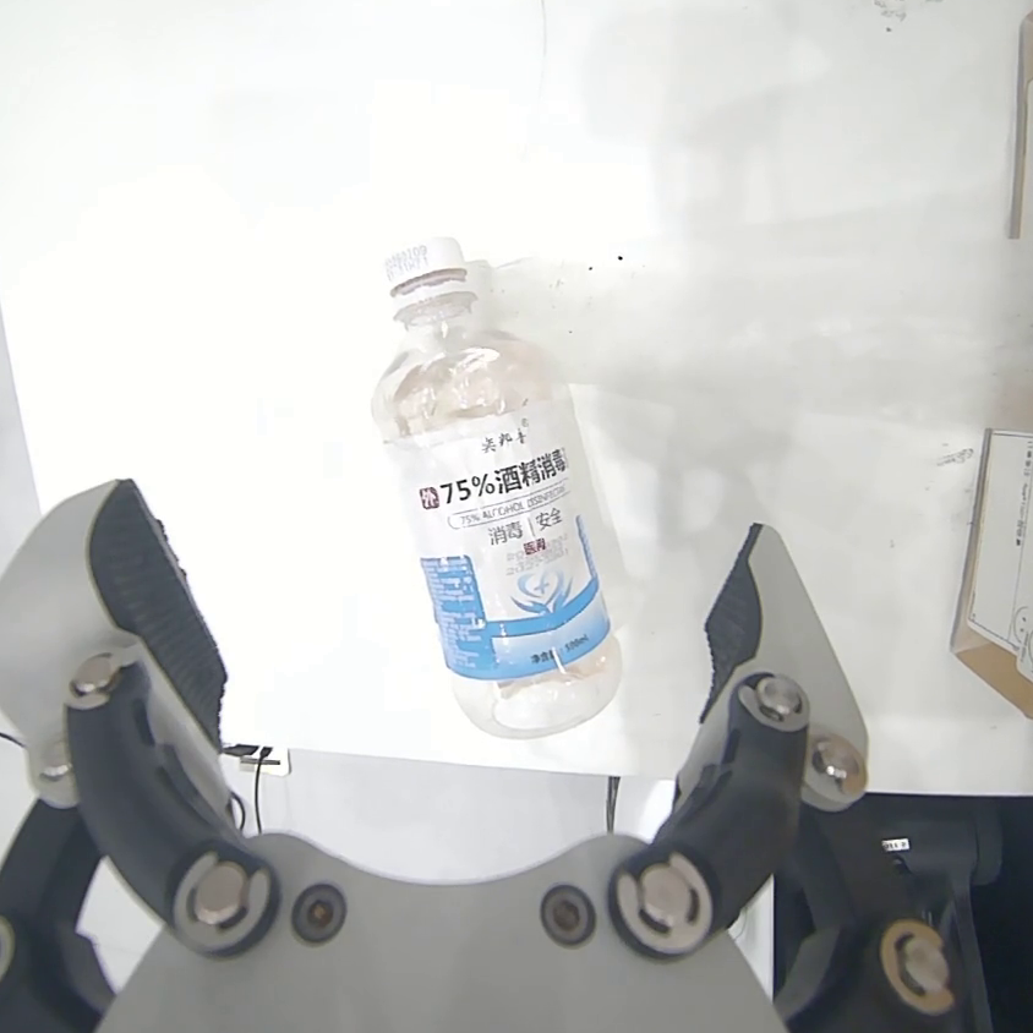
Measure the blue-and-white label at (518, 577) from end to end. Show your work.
Physical size ≈ 8.9 cm
Edges: (478, 420), (543, 671)
Size in the image = √((543 - 478)² + (671 - 420)²) = 259 px
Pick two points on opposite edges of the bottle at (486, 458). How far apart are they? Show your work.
Physical size ≈ 17.6 cm
Edges: (424, 244), (565, 728)
Size in the image = √((565 - 424)² + (728 - 244)²) = 504 px
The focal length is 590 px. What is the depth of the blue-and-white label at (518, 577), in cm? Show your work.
Depth = focal length · physical size / size in the image = 590 · 8.9 / 259 = 20.3 cm
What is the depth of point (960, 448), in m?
0.213
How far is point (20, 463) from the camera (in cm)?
105.3
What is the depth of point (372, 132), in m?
0.234
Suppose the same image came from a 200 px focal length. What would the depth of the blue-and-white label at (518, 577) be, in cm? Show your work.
Depth = focal length · physical size / size in the image = 200 · 8.9 / 259 = 6.9 cm
